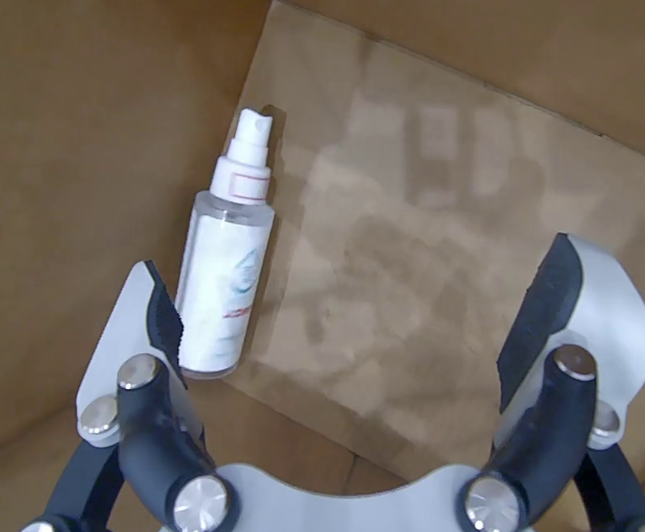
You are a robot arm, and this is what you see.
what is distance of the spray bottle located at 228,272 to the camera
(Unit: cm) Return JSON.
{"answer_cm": 21.2}
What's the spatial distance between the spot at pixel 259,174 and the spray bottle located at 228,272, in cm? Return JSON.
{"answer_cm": 5.3}
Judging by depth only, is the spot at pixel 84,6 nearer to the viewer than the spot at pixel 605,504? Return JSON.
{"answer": false}
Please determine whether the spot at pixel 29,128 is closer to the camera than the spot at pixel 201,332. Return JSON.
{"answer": true}
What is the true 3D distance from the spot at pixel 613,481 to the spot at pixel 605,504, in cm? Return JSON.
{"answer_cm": 0.4}
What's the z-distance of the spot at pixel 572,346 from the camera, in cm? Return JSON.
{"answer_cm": 7.2}
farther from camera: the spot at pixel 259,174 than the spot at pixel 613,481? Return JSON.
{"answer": true}
